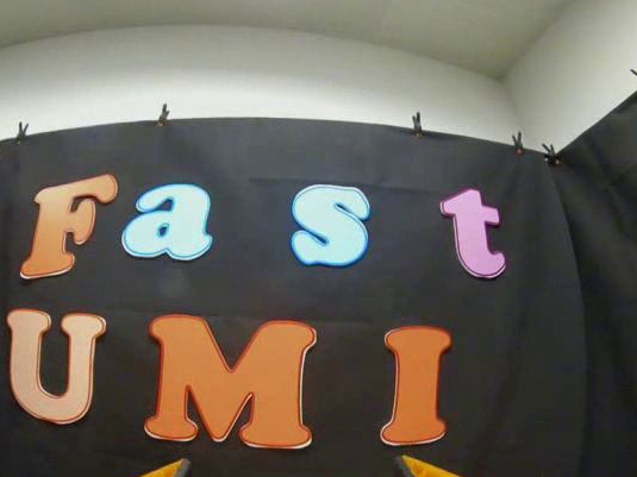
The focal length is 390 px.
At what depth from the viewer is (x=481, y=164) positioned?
1071mm

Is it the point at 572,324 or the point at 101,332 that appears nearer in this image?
the point at 101,332

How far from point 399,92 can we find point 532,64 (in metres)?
0.988

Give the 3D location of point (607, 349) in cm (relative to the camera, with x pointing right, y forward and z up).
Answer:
(77.4, 78.3, -28.6)

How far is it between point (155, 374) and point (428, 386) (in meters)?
0.584

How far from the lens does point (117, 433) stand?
64.0 cm

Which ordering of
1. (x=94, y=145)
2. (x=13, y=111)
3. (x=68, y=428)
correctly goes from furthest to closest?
(x=13, y=111)
(x=94, y=145)
(x=68, y=428)

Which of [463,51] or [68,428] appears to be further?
[463,51]

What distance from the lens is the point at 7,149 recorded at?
951 millimetres

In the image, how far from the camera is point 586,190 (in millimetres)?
1015

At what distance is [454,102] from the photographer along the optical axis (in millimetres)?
2009

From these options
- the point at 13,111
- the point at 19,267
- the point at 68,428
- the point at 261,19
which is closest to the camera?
the point at 68,428

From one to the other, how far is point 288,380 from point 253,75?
1.629 metres

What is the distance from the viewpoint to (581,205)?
1.000 metres

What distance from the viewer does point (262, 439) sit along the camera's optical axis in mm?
669

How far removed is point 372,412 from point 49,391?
728mm

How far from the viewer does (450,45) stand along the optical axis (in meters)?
2.078

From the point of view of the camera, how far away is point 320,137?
3.375ft

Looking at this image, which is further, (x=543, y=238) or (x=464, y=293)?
(x=543, y=238)

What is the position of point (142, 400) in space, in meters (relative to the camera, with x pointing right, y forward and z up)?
(-0.366, 0.680, -0.372)

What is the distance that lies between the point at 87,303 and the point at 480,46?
8.428 ft

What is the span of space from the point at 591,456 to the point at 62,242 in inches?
58.58

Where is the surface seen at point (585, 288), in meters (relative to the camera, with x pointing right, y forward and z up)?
(0.765, 0.922, -0.123)
